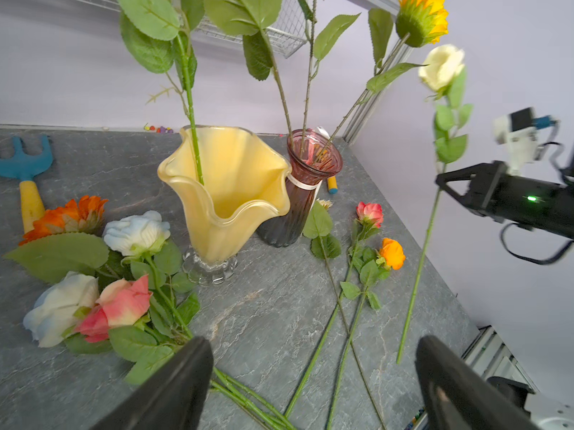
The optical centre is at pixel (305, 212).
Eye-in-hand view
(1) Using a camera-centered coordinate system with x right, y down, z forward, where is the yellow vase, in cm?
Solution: (-7.4, 0.5, 23.7)
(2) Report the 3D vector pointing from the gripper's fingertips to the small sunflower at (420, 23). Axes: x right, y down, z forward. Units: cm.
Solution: (15.8, -30.3, 25.0)
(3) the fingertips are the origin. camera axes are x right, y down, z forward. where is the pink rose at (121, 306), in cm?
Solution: (-23.2, 5.9, 20.3)
